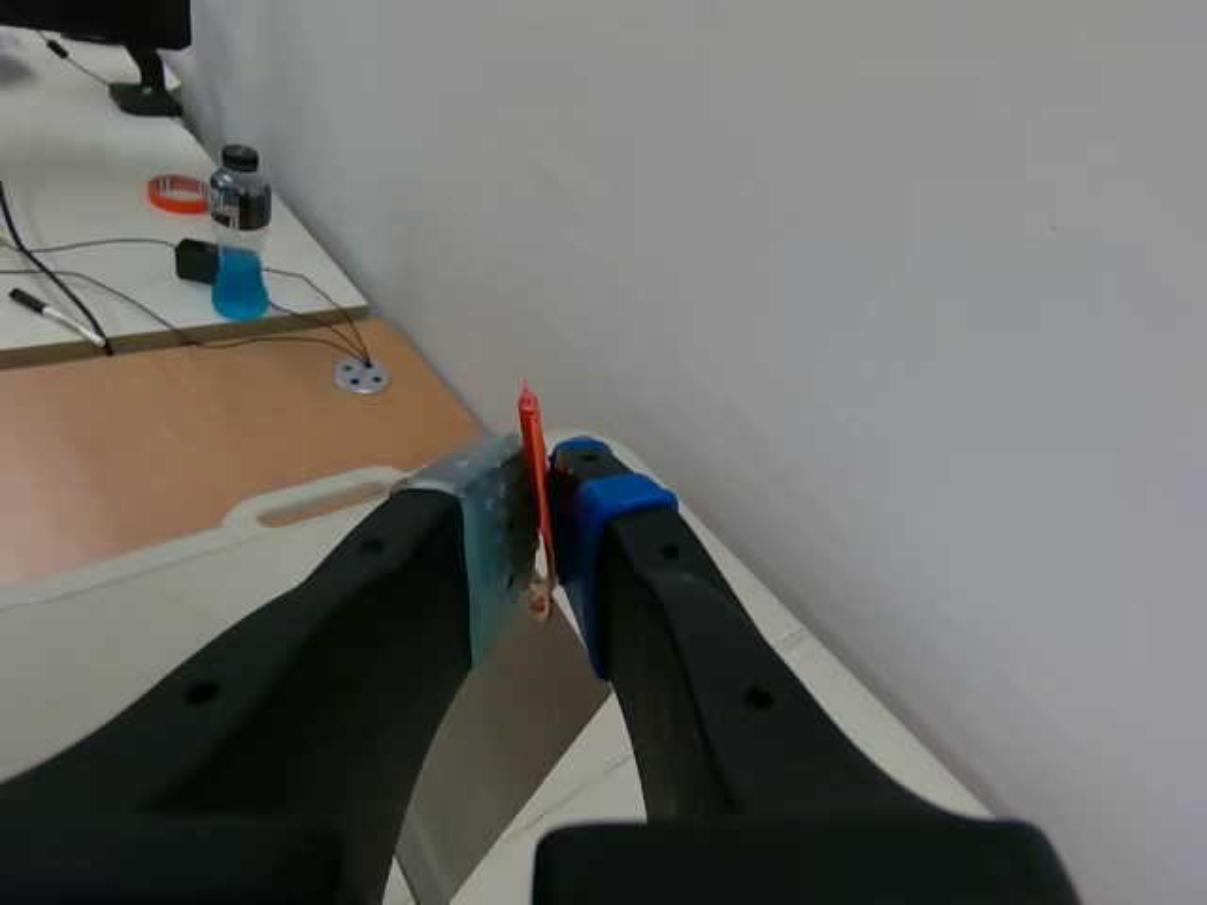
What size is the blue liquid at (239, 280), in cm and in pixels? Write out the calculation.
Actual size: about 9.2 cm
Edge pixels: (239, 249), (239, 319)
Size in the image = 319 - 249 = 70 px
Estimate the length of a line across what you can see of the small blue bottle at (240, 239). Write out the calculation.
Actual size: about 22.8 cm
Edge pixels: (240, 146), (240, 319)
Size in the image = 319 - 146 = 173 px
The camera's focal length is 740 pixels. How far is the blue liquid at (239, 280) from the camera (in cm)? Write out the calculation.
Distance = focal length * actual size / size in the image = 740 * 9.2 / 70 = 97.3 cm
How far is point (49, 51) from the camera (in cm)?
138.0
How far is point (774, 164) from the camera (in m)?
0.59
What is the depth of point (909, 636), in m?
0.62
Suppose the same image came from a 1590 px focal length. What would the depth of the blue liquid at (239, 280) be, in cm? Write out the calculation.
Distance = focal length * actual size / size in the image = 1590 * 9.2 / 70 = 209.0 cm
